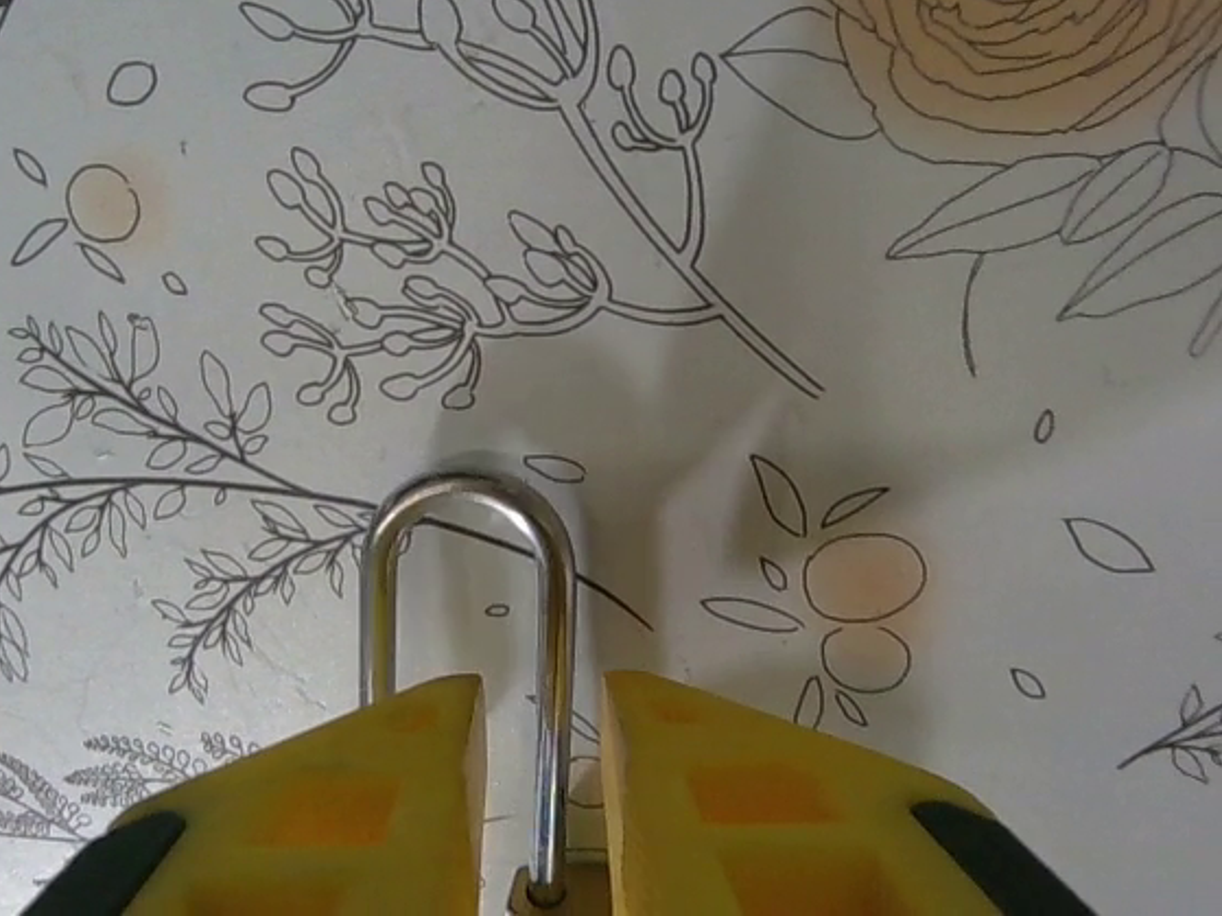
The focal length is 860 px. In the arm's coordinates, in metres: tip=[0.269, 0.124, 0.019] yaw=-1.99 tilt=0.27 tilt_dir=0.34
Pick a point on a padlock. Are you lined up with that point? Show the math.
Padlock: pixel (549, 538)
Spot straight below the gripper: (553, 681)
Offset right in the picture: about -0.001 m
Offset up in the picture: about 0.017 m
Picture right, in the arm's axes = (cos(yaw), sin(yaw)) = (cos(-1.99), sin(-1.99)) = (-0.407, -0.913)
Picture up, in the arm's axes = (-sin(yaw), cos(yaw)) = (0.913, -0.407)
Move = offset right * picture right + offset up * picture up = -0.001 * (-0.407, -0.913) + 0.017 * (0.913, -0.407) = (0.016, -0.006) m
Goal = tip + move = (0.269, 0.124) + (0.016, -0.006) = (0.285, 0.118) m
Distance to move = sqrt(0.016^2 + (-0.006)^2) = 0.017 m
Lined up (within 0.02 m)? 0.017 < 0.02, so yes
